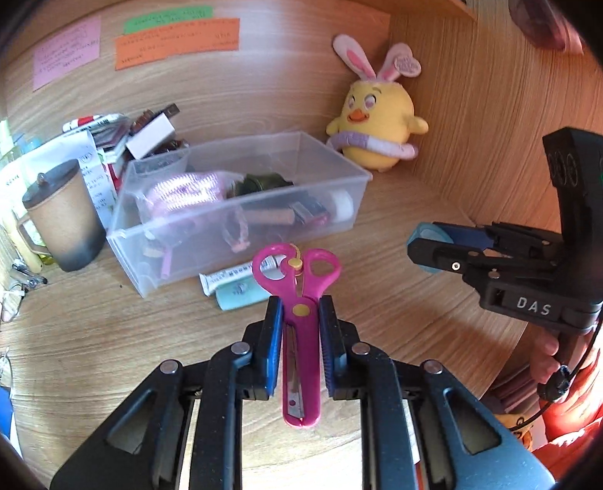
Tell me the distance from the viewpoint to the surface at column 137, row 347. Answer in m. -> Somewhere near 0.150 m.
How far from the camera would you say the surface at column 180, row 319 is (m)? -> Somewhere near 0.178 m.
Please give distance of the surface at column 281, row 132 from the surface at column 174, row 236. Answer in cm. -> It's about 33.9 cm.
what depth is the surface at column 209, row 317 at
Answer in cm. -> I'd say 18.4 cm.
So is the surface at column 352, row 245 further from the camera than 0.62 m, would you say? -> Nope
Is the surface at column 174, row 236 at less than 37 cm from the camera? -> Yep
